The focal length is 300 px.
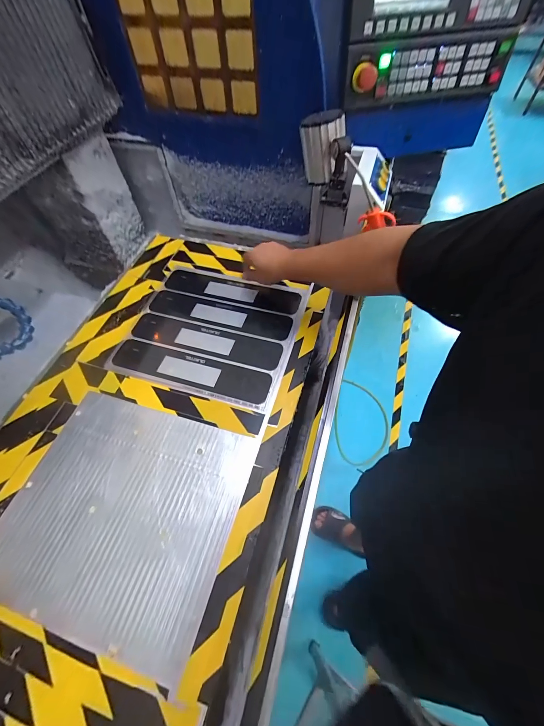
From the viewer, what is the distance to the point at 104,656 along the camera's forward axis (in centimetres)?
35.4

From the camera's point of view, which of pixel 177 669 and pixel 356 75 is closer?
pixel 177 669

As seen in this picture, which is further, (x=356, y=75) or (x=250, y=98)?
(x=250, y=98)

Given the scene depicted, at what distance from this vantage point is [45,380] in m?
0.559

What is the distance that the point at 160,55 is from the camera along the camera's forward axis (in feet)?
2.271

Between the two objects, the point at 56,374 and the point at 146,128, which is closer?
the point at 56,374

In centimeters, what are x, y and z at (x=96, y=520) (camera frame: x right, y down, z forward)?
(-25.9, 23.2, 43.6)

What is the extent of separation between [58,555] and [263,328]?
0.482 m

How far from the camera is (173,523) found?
1.417ft

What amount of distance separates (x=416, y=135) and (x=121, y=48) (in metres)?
0.747

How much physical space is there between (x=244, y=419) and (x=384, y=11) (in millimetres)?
860

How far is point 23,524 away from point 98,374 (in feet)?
0.832

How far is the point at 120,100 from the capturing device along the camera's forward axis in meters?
0.774

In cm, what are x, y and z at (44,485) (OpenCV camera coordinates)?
(-35.5, 19.1, 46.2)

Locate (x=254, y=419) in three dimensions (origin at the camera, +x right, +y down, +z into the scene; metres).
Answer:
(-0.030, 0.097, 0.505)

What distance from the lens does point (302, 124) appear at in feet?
2.067

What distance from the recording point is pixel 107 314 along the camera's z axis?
0.644 metres

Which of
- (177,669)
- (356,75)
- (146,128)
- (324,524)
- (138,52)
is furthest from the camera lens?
(324,524)

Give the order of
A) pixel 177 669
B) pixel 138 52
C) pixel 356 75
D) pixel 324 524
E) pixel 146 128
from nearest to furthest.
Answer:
pixel 177 669, pixel 356 75, pixel 138 52, pixel 146 128, pixel 324 524

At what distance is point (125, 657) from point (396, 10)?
3.846 ft

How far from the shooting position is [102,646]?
35.8 cm

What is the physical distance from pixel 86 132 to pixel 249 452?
0.855 metres

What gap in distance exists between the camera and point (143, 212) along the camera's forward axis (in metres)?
1.048
